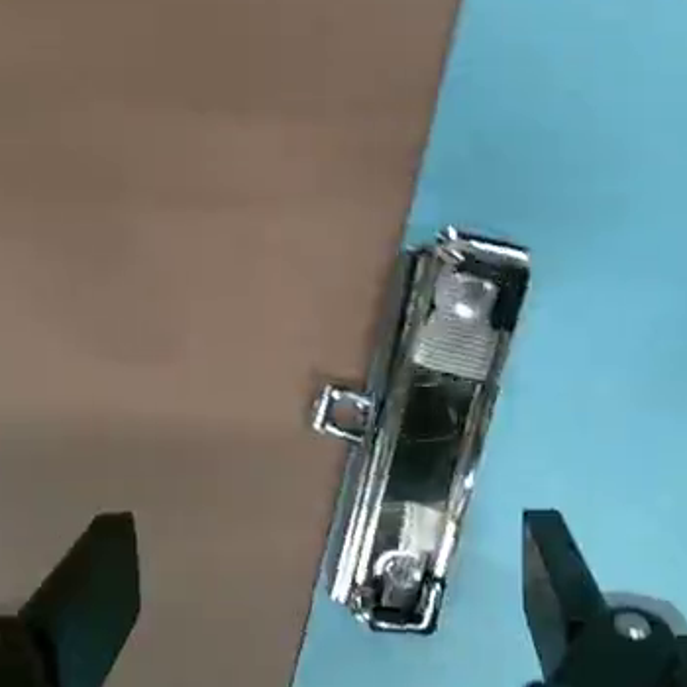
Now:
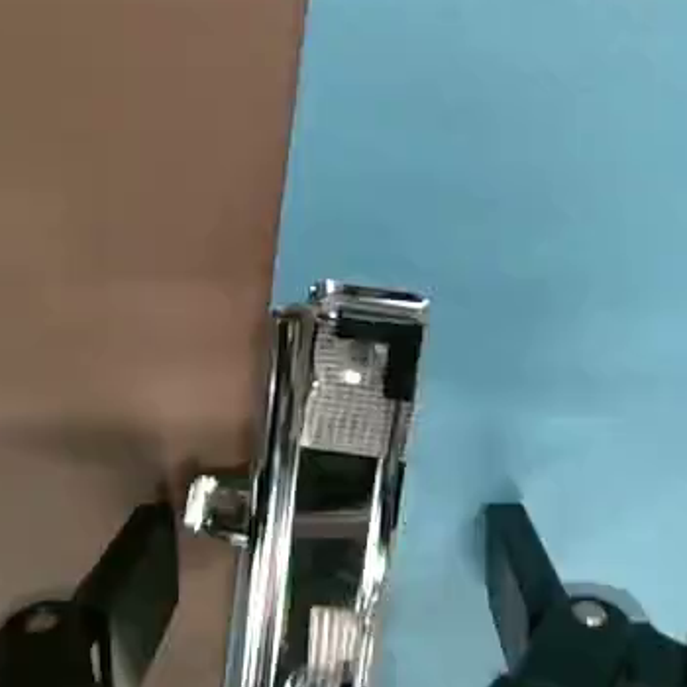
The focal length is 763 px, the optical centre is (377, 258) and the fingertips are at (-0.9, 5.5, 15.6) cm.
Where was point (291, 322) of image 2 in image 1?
[420, 257]
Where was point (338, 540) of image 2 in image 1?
[435, 449]
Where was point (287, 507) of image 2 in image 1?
[397, 413]
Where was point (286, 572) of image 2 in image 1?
[389, 471]
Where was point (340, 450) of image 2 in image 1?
[447, 370]
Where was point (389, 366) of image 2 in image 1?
[496, 302]
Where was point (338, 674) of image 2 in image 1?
[422, 562]
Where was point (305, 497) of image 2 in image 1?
[412, 407]
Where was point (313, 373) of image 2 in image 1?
[433, 301]
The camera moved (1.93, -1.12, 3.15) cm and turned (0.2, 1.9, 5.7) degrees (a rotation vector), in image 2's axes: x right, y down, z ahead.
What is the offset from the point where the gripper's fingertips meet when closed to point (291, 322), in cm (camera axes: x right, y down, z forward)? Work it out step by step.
In image 1: (420, 257)
Lens distortion: small
With the camera's turn undone = (420, 257) rotated by (-0.2, -1.9, -5.7) degrees = (395, 257)
Parallax in x = 395 − 291 = 104 px
Pixels from centre = 395 − 377 = 18 px
Depth = (focal length × move right − pixels from centre × move ahead) ÷ parallax = (763 × 1.93 − 18 × 3.15) ÷ 104 = (1472.59 − 56.7) ÷ 104 = 1415.89 ÷ 104 = 13.6 cm
Right of the camera = (x − centre x) × depth ÷ focal length = (291 − 377) × 13.6 ÷ 763 = -1.5 cm
Down from the camera = (y − centre y) × depth ÷ focal length = (322 − 258) × 13.6 ÷ 763 = 1.1 cm
From the fingertips = (right, down, depth) − fingertips = (-1.5, 1.1, 13.6) − (-0.9, 5.5, 15.6) = (-0.6, -4.4, -2.0) cm
Is that point where the fingertips would close? no
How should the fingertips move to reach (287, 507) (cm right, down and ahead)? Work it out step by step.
In image 1: (397, 413)
Lens distortion: small
With the camera's turn undone = (397, 413) rotated by (-0.2, -1.9, -5.7) degrees = (387, 414)
Parallax in x = 387 − 287 = 100 px
Pixels from centre = 387 − 377 = 10 px
Depth = (focal length × move right − pixels from centre × move ahead) ÷ parallax = (763 × 1.93 − 10 × 3.15) ÷ 100 = (1472.59 − 31.5) ÷ 100 = 1441.09 ÷ 100 = 14.4 cm
Right of the camera = (x − centre x) × depth ÷ focal length = (287 − 377) × 14.4 ÷ 763 = -1.7 cm
Down from the camera = (y − centre y) × depth ÷ focal length = (507 − 258) × 14.4 ÷ 763 = 4.7 cm
From the fingertips = (right, down, depth) − fingertips = (-1.7, 4.7, 14.4) − (-0.9, 5.5, 15.6) = (-0.8, -0.8, -1.2) cm
Is that point where the fingertips would close? yes
